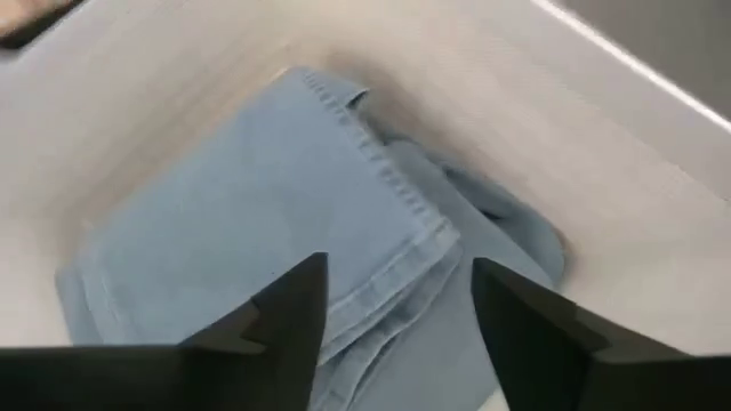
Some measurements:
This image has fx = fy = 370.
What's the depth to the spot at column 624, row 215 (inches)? 7
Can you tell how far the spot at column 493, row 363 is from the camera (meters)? 0.09
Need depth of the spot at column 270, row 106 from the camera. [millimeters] 271
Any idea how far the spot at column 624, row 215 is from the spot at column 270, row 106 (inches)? 9
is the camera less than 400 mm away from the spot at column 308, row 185 yes
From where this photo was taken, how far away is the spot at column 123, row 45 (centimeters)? 24
